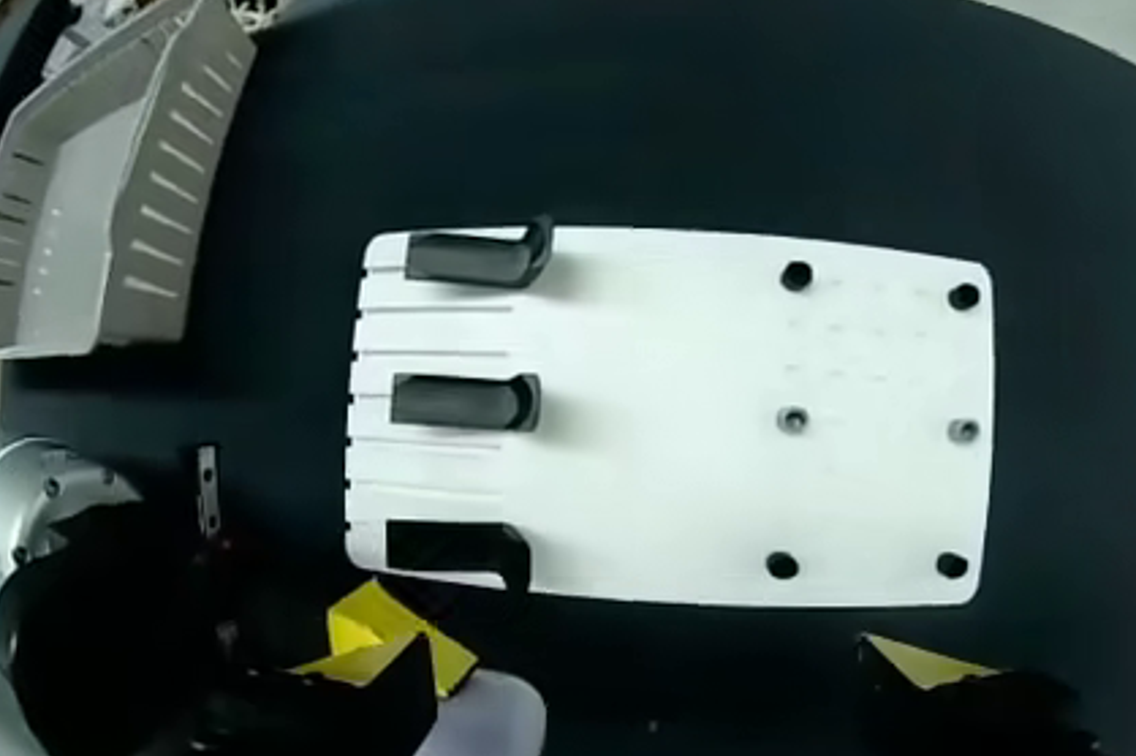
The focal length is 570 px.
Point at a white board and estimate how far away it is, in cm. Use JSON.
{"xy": [653, 485], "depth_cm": 23.8}
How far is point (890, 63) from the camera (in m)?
0.239
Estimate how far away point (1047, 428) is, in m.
0.233
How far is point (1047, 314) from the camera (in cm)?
23.3
